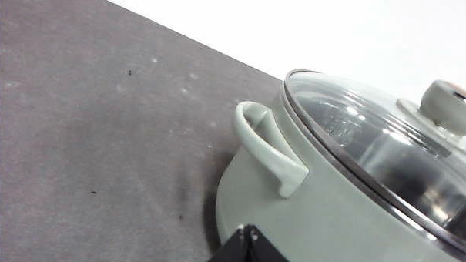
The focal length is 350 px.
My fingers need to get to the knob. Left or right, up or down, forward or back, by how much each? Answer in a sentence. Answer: I'd say 143 mm to the right, 23 mm up and 126 mm forward.
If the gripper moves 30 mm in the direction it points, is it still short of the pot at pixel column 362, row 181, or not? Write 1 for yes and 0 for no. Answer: 1
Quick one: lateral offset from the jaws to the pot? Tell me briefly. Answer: Should be 64 mm to the right.
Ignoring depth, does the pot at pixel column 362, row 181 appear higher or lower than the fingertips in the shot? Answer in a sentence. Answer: The pot at pixel column 362, row 181 is higher in the shot.
